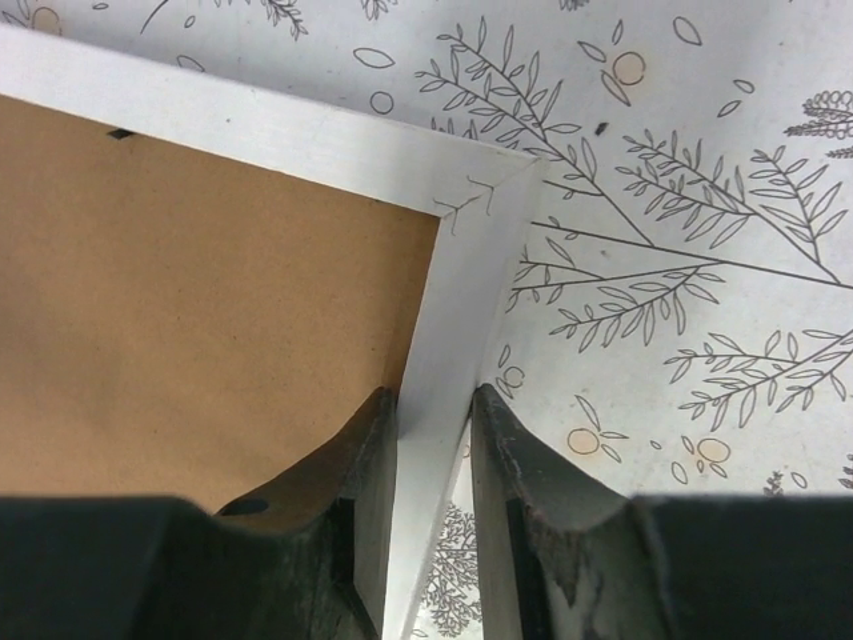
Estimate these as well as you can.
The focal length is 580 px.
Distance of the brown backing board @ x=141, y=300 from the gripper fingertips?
~0.090 m
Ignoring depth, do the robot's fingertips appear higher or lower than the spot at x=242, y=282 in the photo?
lower
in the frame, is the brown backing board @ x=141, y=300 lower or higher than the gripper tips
higher
